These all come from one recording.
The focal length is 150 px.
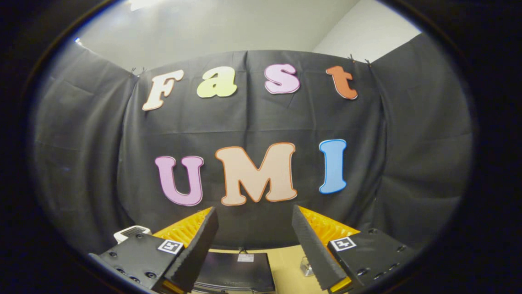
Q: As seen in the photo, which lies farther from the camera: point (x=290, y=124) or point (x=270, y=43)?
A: Farther: point (x=270, y=43)
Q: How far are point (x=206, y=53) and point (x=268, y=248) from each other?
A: Estimated: 92.7 inches.
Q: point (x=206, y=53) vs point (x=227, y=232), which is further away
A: My answer is point (x=206, y=53).
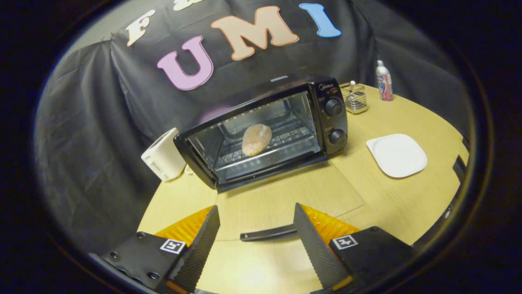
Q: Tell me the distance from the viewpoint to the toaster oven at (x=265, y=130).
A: The camera is 12.4 inches from the toaster oven at (x=265, y=130).
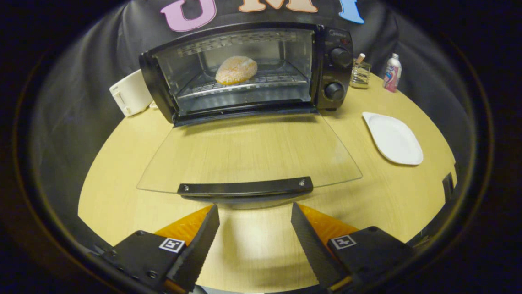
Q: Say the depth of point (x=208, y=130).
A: Roughly 10.8 inches from the viewpoint.
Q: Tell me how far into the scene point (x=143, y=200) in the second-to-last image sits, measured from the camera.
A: 25.2 inches from the camera.
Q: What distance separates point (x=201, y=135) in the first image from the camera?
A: Approximately 26.3 inches.
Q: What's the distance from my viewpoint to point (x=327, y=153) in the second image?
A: I'd say 12.3 inches.
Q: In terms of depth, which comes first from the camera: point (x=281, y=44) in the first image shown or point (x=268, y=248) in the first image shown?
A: Pretty sure it's point (x=268, y=248) in the first image shown.
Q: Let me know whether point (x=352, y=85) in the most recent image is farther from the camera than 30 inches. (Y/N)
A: N
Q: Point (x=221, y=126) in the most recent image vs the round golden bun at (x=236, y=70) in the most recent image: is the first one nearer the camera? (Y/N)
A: N
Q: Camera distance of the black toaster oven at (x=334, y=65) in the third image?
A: Close to 7.1 inches.
